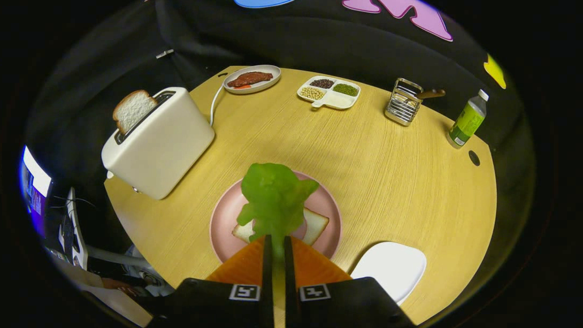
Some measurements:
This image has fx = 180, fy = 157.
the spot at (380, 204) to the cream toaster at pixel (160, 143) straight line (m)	0.41
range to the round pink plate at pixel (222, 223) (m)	0.26
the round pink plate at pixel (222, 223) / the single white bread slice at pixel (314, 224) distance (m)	0.15
